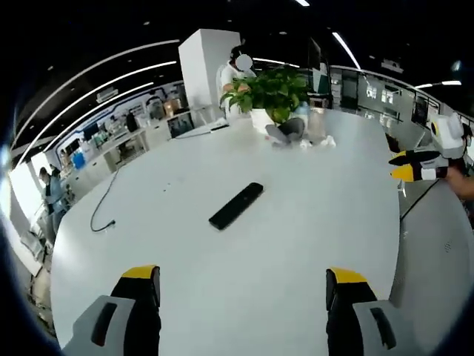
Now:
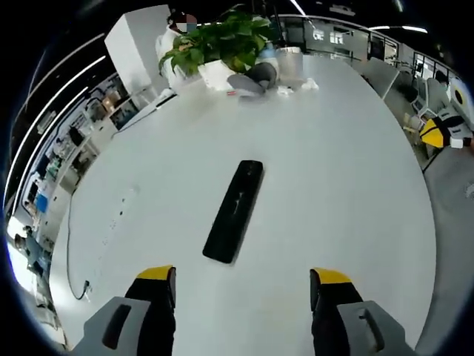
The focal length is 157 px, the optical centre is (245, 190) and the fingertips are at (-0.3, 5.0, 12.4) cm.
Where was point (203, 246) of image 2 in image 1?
[211, 218]
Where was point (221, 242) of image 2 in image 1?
[222, 217]
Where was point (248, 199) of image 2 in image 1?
[247, 202]
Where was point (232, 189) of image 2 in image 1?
[240, 194]
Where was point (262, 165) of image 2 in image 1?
[263, 188]
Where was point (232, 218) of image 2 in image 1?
[234, 208]
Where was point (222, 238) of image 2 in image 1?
[224, 215]
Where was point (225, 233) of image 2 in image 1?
[226, 214]
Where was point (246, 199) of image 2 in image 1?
[246, 201]
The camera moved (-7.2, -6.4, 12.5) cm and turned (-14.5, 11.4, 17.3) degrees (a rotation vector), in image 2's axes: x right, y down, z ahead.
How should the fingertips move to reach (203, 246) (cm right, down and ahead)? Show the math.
Same point in image 1: (211, 218)
Lens distortion: small
Without the rotation = (211, 218) rotated by (14.5, -11.4, -17.3) degrees = (182, 193)
Disparity in y = 193 − 246 = -53 px
Pixels from centre = 193 − 190 = 3 px
Depth = (focal length × move down − pixels from centre × move ahead) ÷ disparity = (157 × (-6.4) − 3 × 12.5) ÷ (-53) = (-1004.8 − 37.5) ÷ (-53) = -1042.3 ÷ (-53) = 19.7 cm
Right of the camera ≈ -5.6 cm
Down from the camera ≈ 7.5 cm
From the fingertips = (right, down, depth) − fingertips = (-5.6, 7.5, 19.7) − (-0.3, 5.0, 12.4) = (-5.3, 2.5, 7.3) cm
Would the fingertips close on that exact spot? no
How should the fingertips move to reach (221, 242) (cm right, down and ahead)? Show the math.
Same point in image 1: (222, 217)
Lens distortion: small
Without the rotation = (222, 217) rotated by (14.5, -11.4, -17.3) degrees = (193, 188)
Disparity in y = 188 − 242 = -54 px
Pixels from centre = 188 − 190 = -2 px
Depth = (focal length × move down − pixels from centre × move ahead) ÷ disparity = (157 × (-6.4) − (-2) × 12.5) ÷ (-54) = (-1004.8 − (-25)) ÷ (-54) = -979.8 ÷ (-54) = 18.1 cm
Right of the camera ≈ -2.9 cm
Down from the camera ≈ 6.3 cm
From the fingertips = (right, down, depth) − fingertips = (-2.9, 6.3, 18.1) − (-0.3, 5.0, 12.4) = (-2.6, 1.3, 5.7) cm
Would the fingertips close on that exact spot? no
